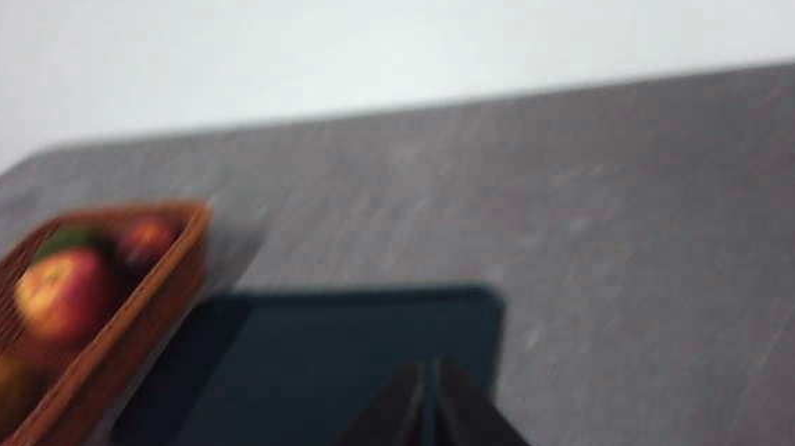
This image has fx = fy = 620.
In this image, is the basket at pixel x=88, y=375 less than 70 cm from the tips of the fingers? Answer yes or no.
yes

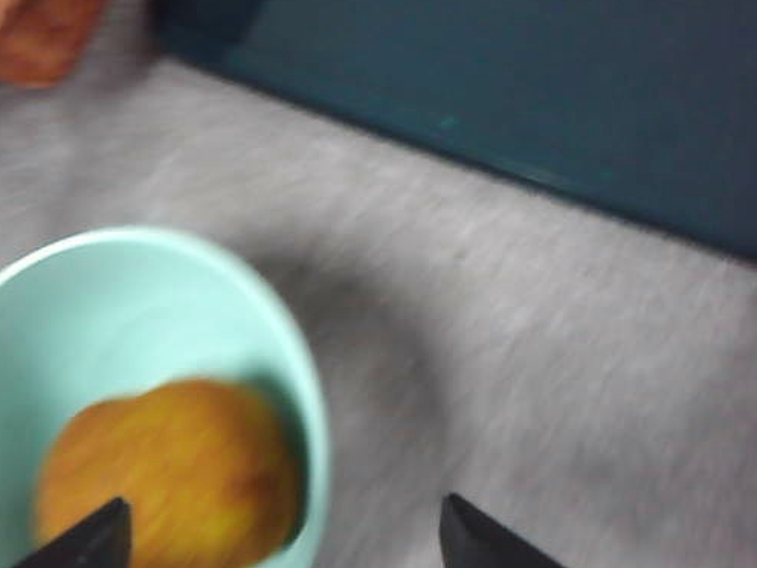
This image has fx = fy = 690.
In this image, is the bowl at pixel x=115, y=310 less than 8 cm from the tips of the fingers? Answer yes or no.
no

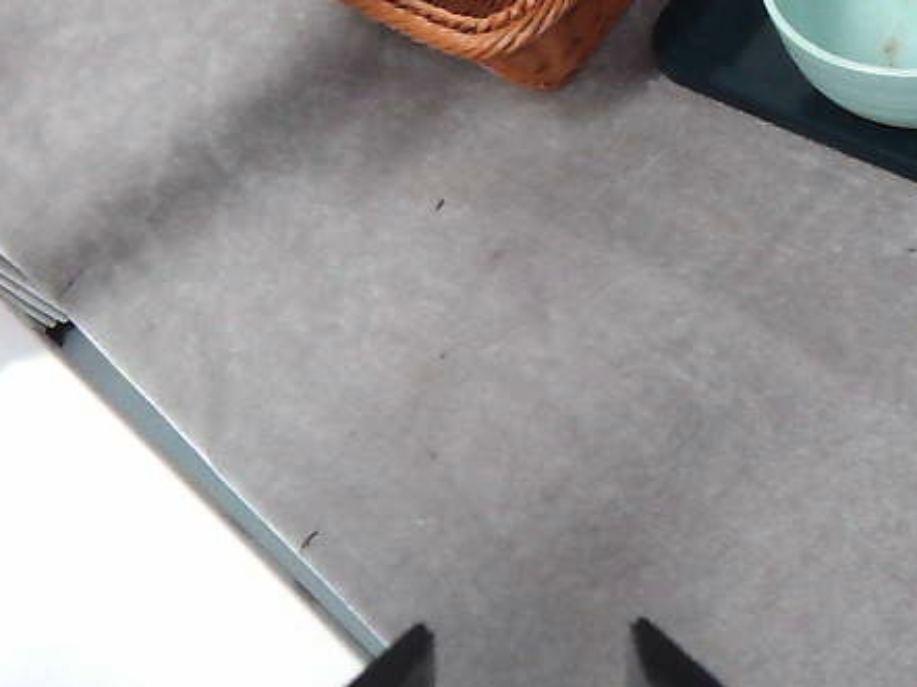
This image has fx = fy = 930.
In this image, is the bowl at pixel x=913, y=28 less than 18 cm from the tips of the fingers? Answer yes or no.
no

